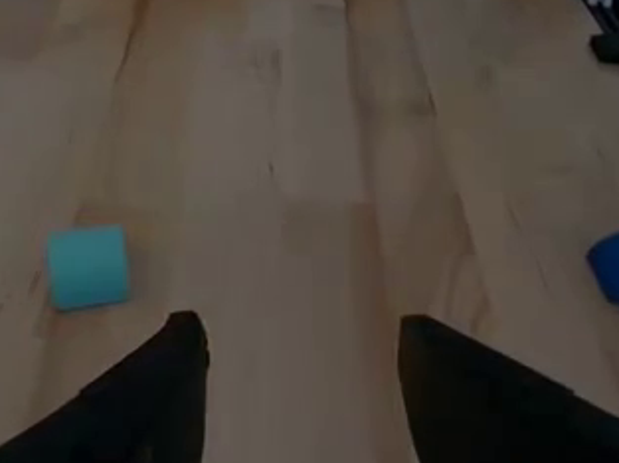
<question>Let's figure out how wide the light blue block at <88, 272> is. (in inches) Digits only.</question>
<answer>1.2</answer>
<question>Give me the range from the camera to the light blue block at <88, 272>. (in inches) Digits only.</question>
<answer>9.8</answer>
